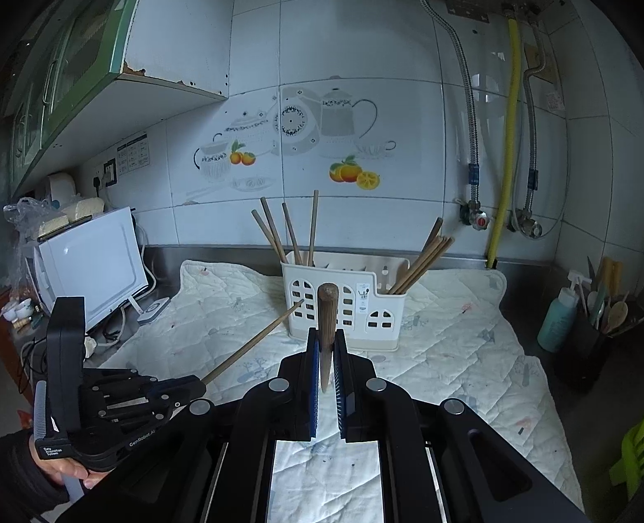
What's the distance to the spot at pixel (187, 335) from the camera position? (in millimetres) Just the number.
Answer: 432
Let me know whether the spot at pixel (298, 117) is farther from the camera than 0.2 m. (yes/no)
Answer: yes
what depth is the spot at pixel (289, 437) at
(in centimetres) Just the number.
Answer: 6.4
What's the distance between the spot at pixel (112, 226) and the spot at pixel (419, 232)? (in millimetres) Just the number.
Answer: 737
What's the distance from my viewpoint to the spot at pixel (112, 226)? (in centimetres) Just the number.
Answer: 48.0
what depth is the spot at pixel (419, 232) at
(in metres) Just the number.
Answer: 0.494
